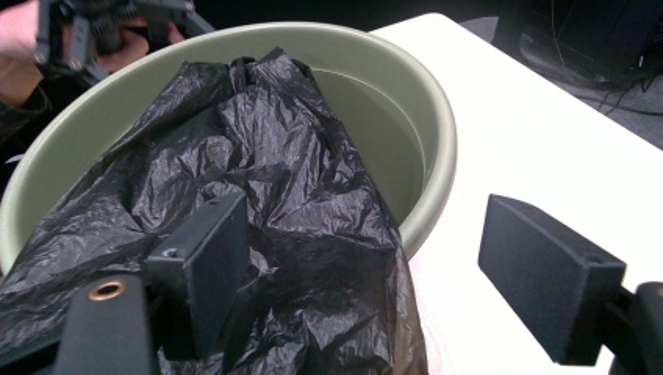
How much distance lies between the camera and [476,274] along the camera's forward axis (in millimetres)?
311

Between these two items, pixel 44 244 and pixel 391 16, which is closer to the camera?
pixel 44 244

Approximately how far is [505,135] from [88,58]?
0.433m

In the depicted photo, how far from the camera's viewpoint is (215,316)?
7.4cm

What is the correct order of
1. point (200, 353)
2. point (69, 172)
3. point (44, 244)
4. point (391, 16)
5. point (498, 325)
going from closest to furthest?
point (200, 353), point (44, 244), point (69, 172), point (498, 325), point (391, 16)

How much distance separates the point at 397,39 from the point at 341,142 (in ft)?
1.626

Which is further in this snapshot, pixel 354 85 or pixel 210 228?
pixel 354 85

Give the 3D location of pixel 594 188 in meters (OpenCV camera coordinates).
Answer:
(0.279, 0.001, 0.356)

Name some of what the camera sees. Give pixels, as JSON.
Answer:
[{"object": "bag", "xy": [282, 157]}]

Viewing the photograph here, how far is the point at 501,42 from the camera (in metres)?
1.536

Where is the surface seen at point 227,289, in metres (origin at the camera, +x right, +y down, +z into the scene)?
(-0.024, 0.024, 0.080)

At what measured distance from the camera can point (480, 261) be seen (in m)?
0.098

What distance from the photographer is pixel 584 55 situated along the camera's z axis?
142.0 centimetres

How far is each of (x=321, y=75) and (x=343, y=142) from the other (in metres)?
0.100

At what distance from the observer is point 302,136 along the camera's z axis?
0.548 feet

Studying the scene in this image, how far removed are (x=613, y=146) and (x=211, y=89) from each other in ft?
1.446

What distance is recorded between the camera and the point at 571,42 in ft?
4.693

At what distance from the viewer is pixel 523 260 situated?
0.080m
